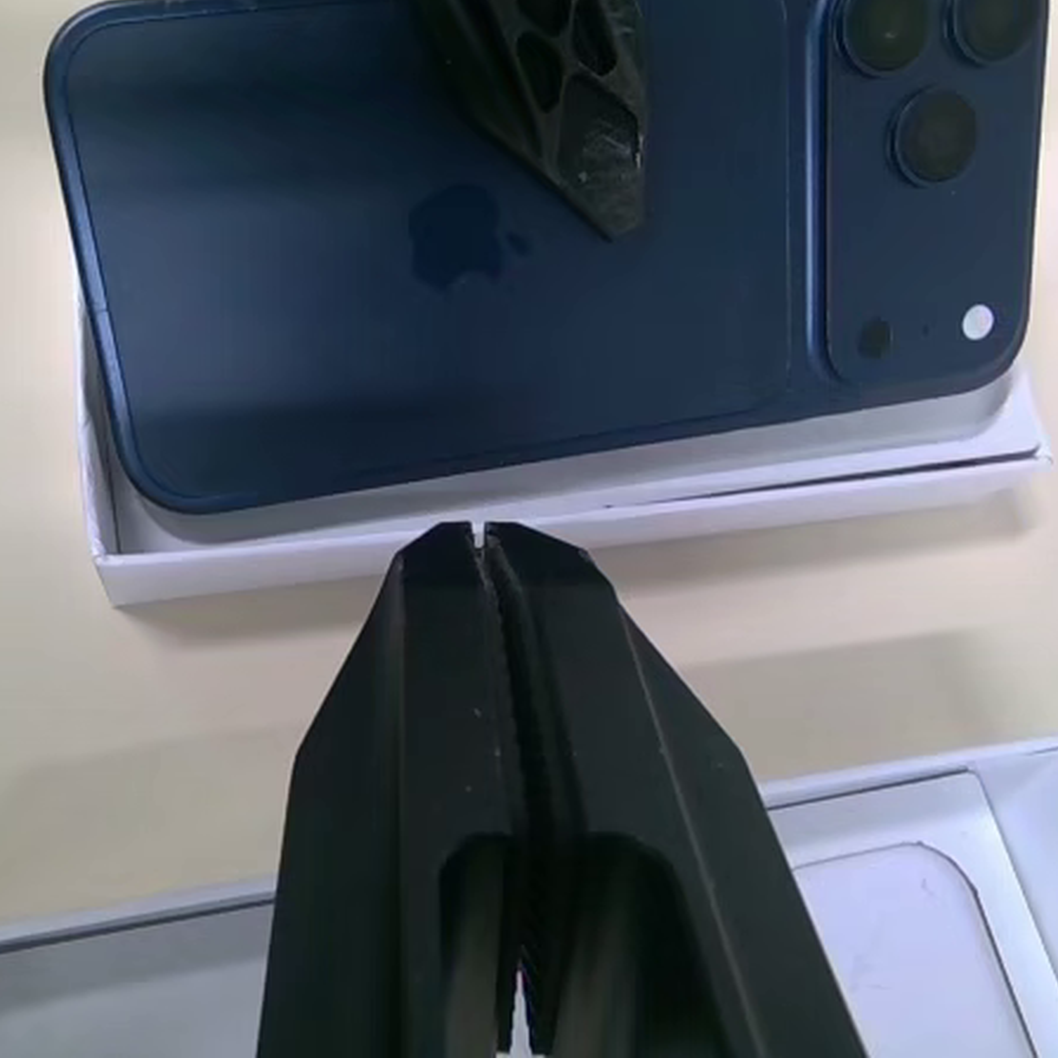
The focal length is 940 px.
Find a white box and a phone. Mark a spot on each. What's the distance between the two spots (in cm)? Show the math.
White box: at (971, 882), depth: about 14.8 cm
Phone: at (343, 301), depth: about 13.6 cm
Difference in the image plane: about 13.5 cm
Depth difference = 14.8 - 13.6 = 1.2 cm
Total distance = sqrt(difference in the image plane^2 + depth difference^2) = sqrt(13.5^2 + 1.2^2) = 13.6 cm
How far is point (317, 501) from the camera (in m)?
0.15
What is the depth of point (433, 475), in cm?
14.5
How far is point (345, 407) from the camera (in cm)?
14.0
